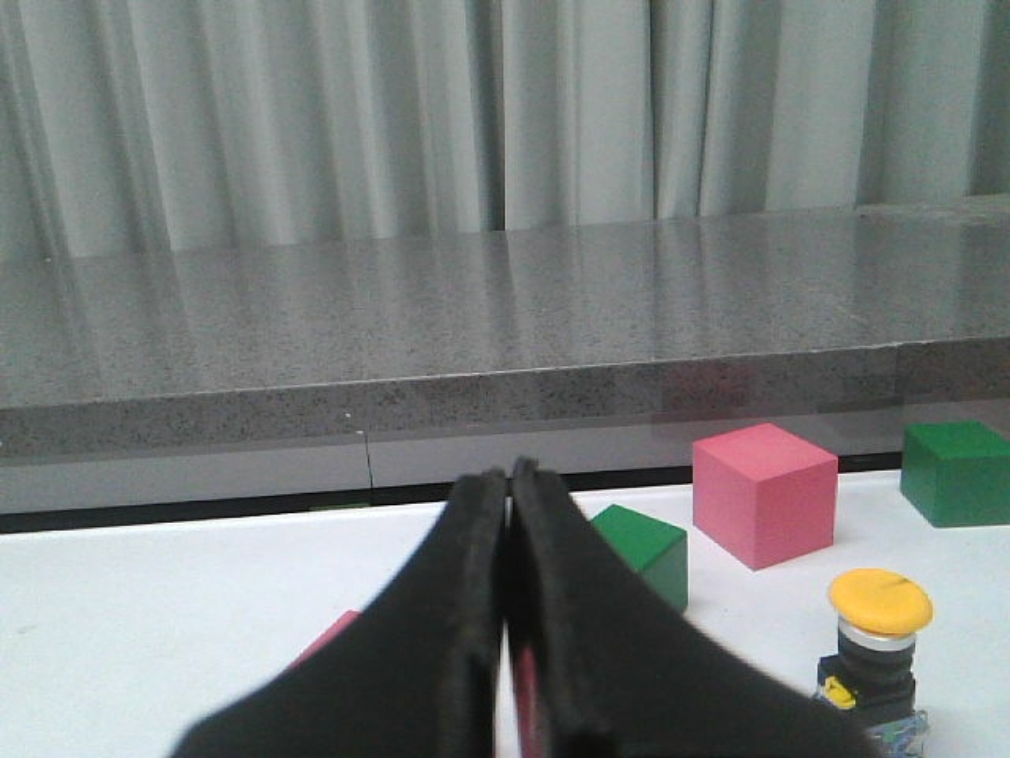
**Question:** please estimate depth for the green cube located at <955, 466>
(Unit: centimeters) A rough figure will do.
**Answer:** About 48 centimeters.

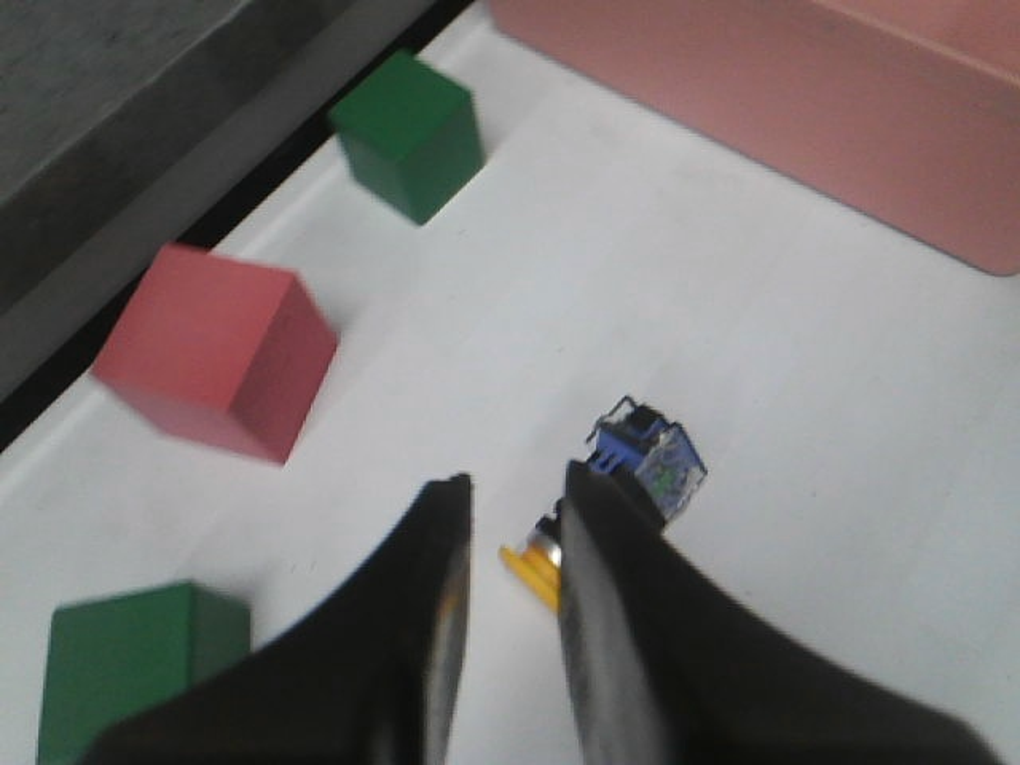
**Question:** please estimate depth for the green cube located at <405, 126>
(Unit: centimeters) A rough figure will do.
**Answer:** About 35 centimeters.

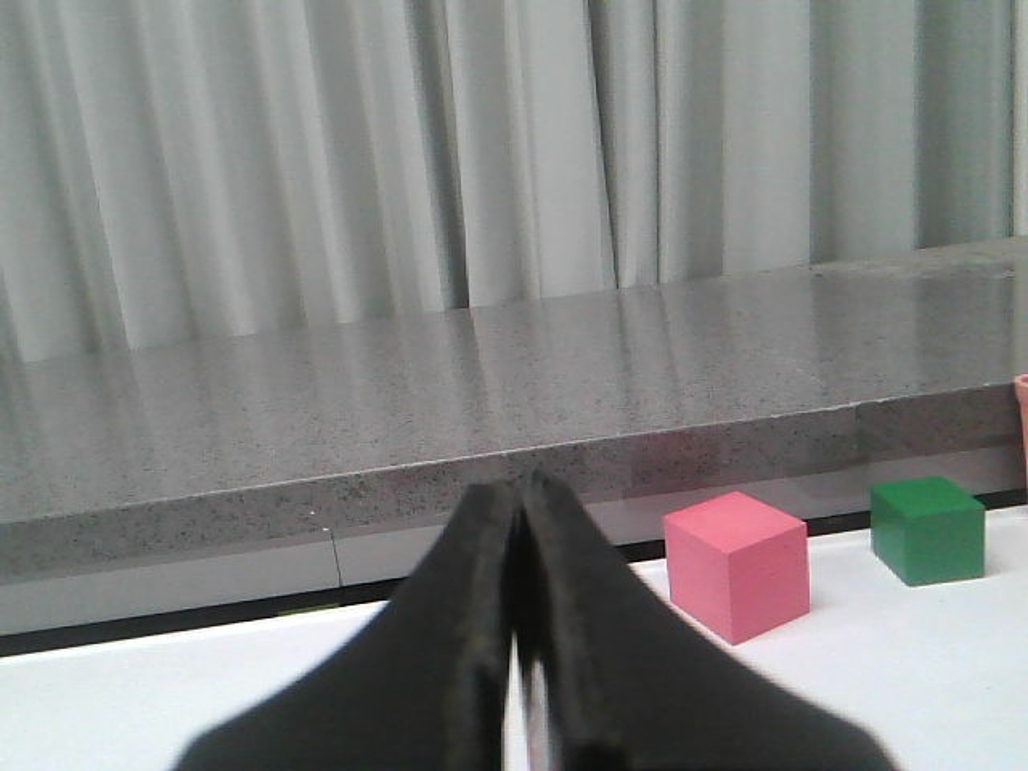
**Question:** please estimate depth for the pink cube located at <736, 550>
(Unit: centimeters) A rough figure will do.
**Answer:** About 45 centimeters.

